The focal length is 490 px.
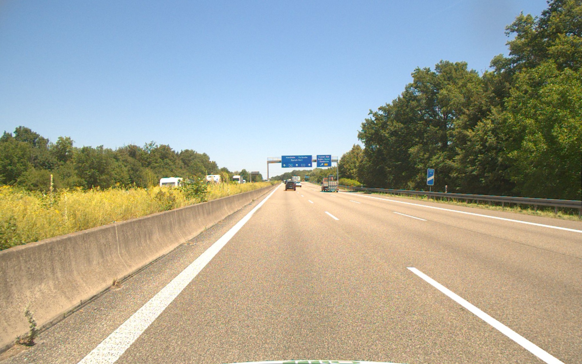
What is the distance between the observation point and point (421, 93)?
78.0 meters

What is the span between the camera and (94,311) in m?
5.83

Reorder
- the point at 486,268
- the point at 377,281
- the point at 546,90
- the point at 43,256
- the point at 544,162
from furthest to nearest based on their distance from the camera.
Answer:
the point at 546,90, the point at 544,162, the point at 486,268, the point at 377,281, the point at 43,256

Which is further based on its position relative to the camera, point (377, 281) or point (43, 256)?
point (377, 281)

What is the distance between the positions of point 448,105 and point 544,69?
891 inches

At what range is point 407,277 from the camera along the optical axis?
818 cm

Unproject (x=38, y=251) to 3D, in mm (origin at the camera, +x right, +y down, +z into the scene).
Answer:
(-2776, 747, 5269)

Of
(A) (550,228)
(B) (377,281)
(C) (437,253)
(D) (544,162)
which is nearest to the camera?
(B) (377,281)

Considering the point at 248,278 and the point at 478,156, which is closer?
the point at 248,278

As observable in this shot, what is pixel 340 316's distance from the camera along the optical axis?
5.75 m

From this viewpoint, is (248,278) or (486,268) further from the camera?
(486,268)

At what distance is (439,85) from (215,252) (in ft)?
203

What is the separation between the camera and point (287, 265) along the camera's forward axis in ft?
30.4

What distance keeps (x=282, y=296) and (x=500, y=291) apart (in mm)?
3147

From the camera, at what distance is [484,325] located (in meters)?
5.35

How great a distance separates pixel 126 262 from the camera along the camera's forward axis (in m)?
7.88

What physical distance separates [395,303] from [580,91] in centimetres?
3452

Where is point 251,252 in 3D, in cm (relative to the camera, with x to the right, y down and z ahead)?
(-98, 155, 1084)

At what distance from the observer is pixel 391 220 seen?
20.2 meters

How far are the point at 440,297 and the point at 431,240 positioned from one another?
6997 mm

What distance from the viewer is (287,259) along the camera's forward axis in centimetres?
989

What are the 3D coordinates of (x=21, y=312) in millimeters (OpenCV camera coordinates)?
(-2660, 1233, 4743)

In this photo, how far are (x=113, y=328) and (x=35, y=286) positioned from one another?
3.02 feet
